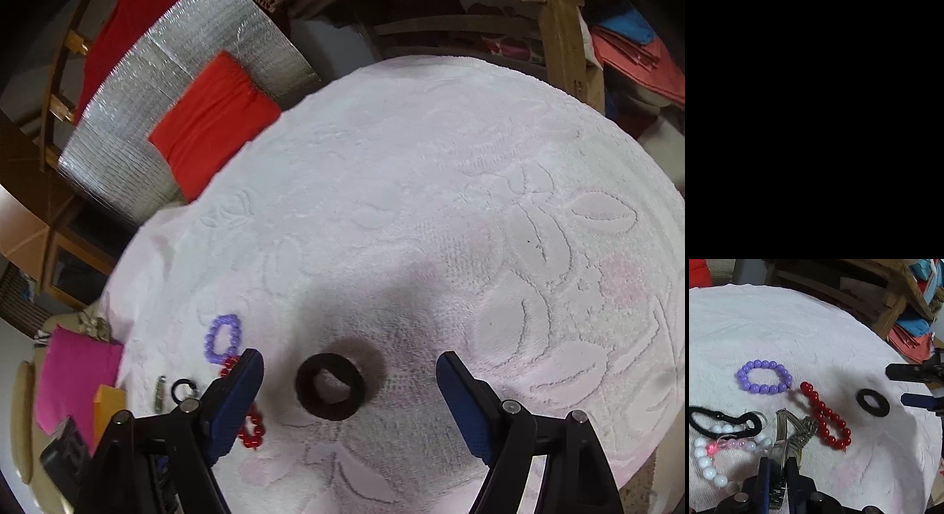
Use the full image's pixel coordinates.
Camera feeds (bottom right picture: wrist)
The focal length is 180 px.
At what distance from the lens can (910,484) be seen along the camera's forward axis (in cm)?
17.3

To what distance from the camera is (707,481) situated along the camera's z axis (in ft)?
0.32

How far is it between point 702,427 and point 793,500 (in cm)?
10.2

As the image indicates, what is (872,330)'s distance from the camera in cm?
70.2

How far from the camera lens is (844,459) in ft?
0.51

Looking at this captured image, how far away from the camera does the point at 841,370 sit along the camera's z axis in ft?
0.88

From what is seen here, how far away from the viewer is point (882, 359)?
38.0 cm

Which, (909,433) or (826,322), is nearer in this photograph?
(909,433)

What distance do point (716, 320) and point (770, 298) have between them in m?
0.23

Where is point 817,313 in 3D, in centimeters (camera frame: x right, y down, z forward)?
(1.2, -19.0, 44.7)

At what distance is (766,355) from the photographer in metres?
0.22

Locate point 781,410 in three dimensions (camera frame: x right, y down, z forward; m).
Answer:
(-0.033, 0.022, 0.166)

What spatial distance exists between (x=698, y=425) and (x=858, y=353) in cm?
30.2

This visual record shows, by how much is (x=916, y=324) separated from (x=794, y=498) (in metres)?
1.38

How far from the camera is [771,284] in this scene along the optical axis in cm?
99.1

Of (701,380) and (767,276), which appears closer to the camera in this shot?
(701,380)

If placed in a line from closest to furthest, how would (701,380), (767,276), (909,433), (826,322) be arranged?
(701,380) → (909,433) → (826,322) → (767,276)

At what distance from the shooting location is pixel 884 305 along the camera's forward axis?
0.62 m

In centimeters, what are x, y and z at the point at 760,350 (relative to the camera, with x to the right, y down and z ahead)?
(-7.1, -4.8, 22.6)

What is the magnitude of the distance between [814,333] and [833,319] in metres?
0.15

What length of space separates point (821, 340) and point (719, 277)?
2.722 feet

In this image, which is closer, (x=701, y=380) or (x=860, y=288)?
(x=701, y=380)

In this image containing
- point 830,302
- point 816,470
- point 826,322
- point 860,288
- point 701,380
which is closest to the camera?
point 816,470
